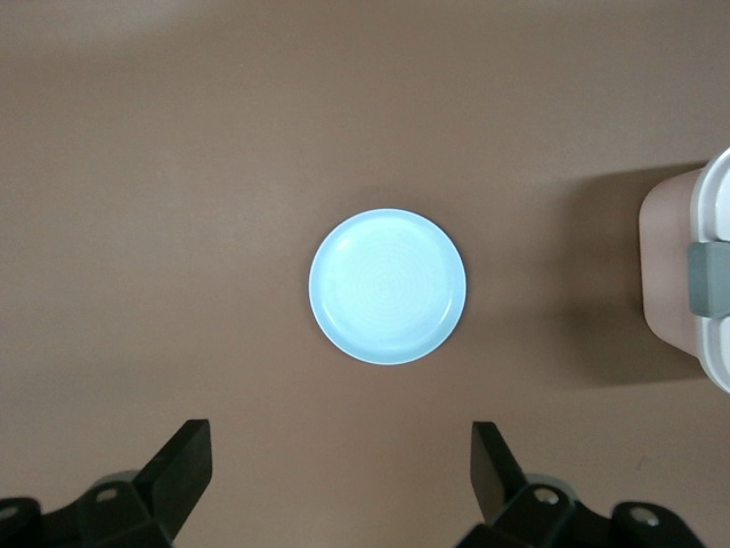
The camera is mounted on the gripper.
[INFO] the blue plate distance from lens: 536 millimetres.
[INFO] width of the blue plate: 187 millimetres.
